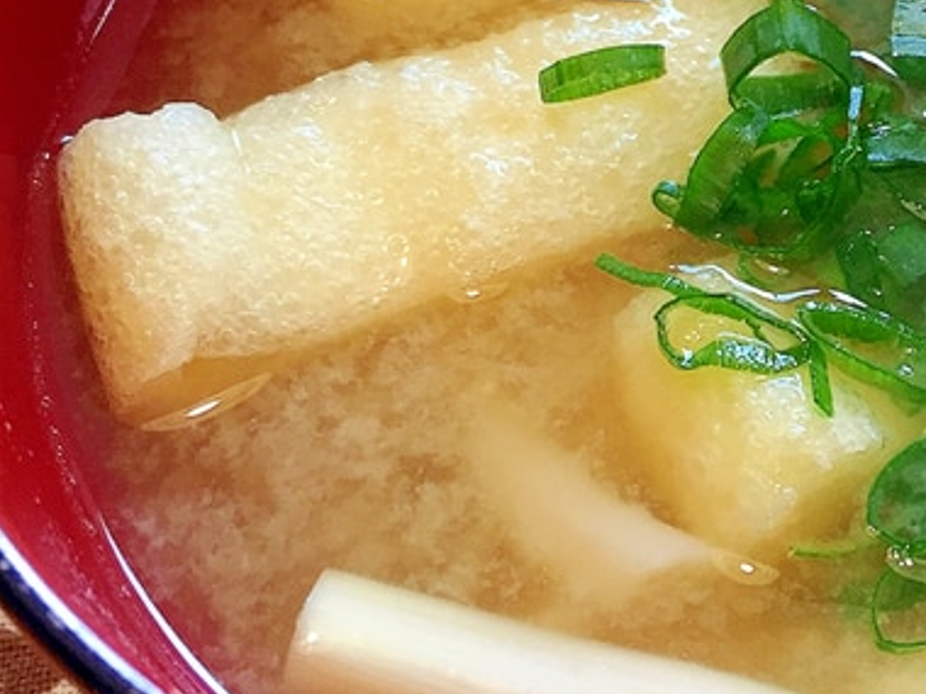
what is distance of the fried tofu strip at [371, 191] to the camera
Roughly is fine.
I'd estimate 17 centimetres.
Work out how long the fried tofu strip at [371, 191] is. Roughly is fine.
It's 5 centimetres long.
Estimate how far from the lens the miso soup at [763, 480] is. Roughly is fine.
16 centimetres from the camera.
